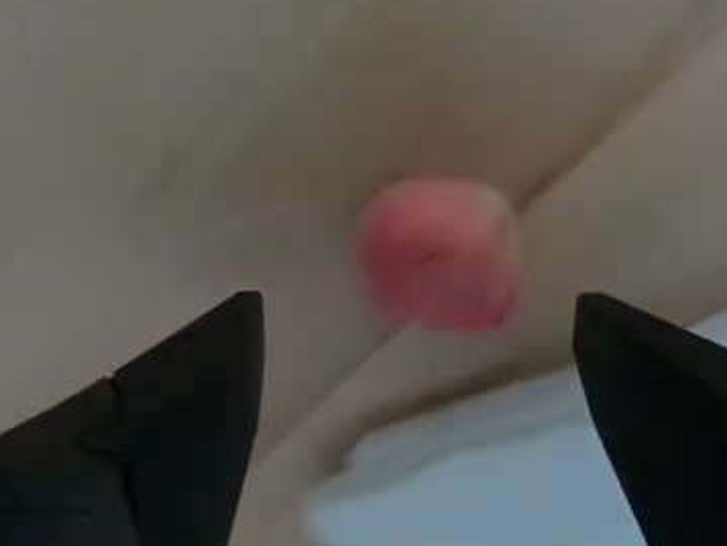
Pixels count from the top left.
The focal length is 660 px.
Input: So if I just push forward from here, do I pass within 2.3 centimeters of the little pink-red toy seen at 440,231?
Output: yes
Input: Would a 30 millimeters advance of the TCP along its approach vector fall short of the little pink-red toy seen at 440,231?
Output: no
